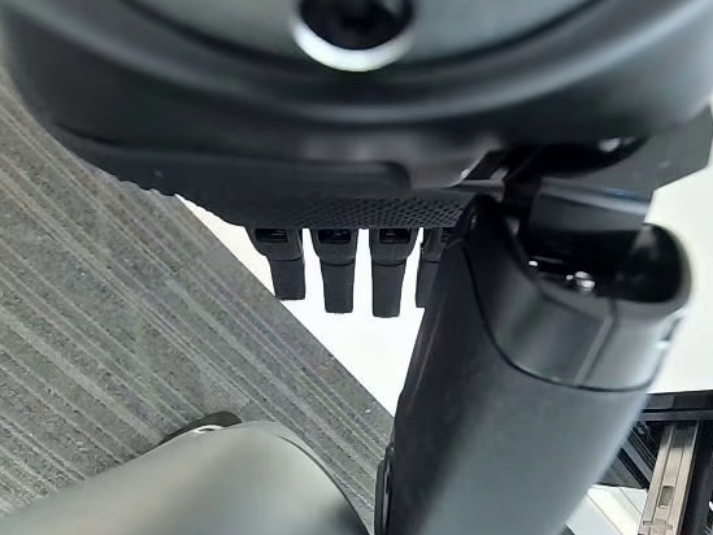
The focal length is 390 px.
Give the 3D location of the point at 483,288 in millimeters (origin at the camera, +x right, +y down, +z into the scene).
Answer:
(18, 3, 54)

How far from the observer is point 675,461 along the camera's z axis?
32.6cm

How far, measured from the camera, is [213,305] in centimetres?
60.3

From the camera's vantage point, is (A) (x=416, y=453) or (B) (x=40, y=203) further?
(B) (x=40, y=203)

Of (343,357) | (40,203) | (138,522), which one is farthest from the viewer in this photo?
(343,357)

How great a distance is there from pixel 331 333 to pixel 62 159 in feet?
1.48

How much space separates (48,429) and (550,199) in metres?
0.60

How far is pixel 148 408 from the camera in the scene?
530 mm

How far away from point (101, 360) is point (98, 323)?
0.05 meters

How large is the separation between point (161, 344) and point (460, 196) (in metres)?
0.57

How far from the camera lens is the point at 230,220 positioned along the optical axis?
9.9 centimetres

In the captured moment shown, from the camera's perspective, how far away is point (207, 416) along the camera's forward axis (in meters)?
0.56

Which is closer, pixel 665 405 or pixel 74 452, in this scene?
pixel 665 405

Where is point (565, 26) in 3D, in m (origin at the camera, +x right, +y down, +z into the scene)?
(0.022, -0.025, 0.042)

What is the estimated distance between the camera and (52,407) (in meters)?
0.48

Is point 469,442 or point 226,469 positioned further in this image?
point 226,469

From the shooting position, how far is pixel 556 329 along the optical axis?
48 millimetres

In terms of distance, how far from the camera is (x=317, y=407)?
633mm

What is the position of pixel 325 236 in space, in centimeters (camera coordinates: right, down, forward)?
(-0.9, -0.9, 12.5)

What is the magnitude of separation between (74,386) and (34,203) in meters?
0.24

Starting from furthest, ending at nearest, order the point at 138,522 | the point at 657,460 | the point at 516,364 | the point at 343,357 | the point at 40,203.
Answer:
1. the point at 343,357
2. the point at 40,203
3. the point at 657,460
4. the point at 138,522
5. the point at 516,364

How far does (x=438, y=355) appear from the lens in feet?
0.20

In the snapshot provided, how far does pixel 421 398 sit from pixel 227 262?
60.1 centimetres
